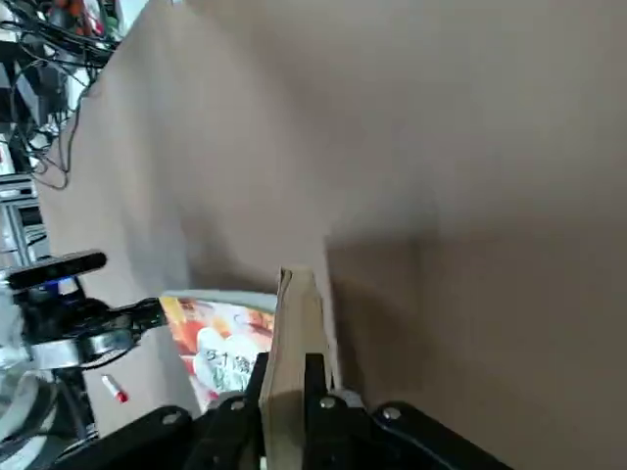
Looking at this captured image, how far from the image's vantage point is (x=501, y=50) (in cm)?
17.0

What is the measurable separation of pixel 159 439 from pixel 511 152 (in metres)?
0.179

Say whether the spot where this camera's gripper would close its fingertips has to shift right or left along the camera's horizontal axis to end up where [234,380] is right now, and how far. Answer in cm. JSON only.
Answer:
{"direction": "left", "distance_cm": 6.6}

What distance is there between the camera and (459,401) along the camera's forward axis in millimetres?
222

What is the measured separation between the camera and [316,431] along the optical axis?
9.2 cm

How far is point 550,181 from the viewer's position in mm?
167

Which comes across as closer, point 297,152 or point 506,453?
point 506,453

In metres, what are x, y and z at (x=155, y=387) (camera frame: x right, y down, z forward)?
(-0.284, 0.269, 0.672)

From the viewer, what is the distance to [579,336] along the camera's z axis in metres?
0.171

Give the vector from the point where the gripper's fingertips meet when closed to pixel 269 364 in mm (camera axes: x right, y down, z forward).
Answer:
(-8, -8, -19)

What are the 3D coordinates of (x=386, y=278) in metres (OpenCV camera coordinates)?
(0.046, 0.027, 0.244)

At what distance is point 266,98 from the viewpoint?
0.294 m

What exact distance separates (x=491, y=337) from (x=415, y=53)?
156 millimetres

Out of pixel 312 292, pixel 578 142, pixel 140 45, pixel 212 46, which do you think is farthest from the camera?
pixel 140 45

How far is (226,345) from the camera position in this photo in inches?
13.26

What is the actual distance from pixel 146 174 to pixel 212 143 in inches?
7.31

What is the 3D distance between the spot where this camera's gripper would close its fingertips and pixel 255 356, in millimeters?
165

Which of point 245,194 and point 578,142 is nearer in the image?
point 578,142

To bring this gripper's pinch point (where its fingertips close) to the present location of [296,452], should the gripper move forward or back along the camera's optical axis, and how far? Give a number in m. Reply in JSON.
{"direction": "back", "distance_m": 0.037}

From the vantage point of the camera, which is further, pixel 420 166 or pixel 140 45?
pixel 140 45

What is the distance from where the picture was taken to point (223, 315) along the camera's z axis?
1.075 feet

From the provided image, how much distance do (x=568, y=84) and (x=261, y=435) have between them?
17.8cm

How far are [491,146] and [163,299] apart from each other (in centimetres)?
32.6

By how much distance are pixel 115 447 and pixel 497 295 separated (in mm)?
177

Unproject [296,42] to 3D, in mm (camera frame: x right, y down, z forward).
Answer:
(-13, -134, 260)

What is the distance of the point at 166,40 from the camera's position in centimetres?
39.1

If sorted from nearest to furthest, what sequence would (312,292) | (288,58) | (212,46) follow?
(312,292)
(288,58)
(212,46)
